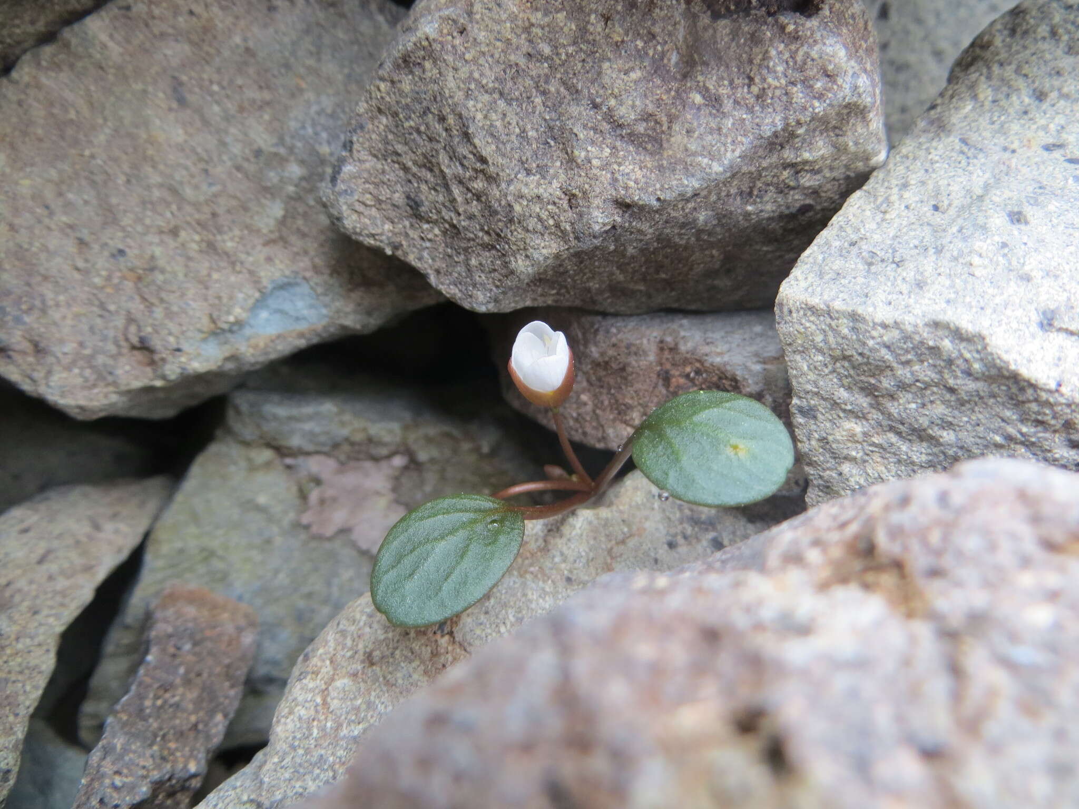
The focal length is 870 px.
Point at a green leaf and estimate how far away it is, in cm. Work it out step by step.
Location: (713, 449)
Endpoints: (634, 441), (793, 456)
Span in pixels = √((793 - 634)² + (456 - 441)²) = 160 px
Physical span ≈ 1.8 cm
Distance = focal length × physical span / span in pixels = 870 × 1.8 / 160 = 9.8 cm
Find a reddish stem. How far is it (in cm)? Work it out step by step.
Location: (574, 499)
Endpoints: (513, 510), (633, 453)
Span in pixels = √((633 - 513)² + (510 - 453)²) = 133 px
Physical span ≈ 1.7 cm
Distance = focal length × physical span / span in pixels = 870 × 1.7 / 133 = 11.1 cm
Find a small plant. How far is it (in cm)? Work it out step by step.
Location: (494, 528)
Endpoints: (371, 573), (766, 408)
Span in pixels = √((766 - 371)² + (573 - 408)²) = 428 px
Physical span ≈ 4.9 cm
Distance = focal length × physical span / span in pixels = 870 × 4.9 / 428 = 10.0 cm
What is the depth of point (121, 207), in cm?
12.0
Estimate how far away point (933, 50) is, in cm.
14.0
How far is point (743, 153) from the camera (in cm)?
10.3
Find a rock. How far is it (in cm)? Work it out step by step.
Location: (303, 511)
Endpoints: (80, 722), (494, 392)
Span in pixels = √((494 - 80)² + (722 - 392)²) = 529 px
Physical span ≈ 8.1 cm
Distance = focal length × physical span / span in pixels = 870 × 8.1 / 529 = 13.3 cm
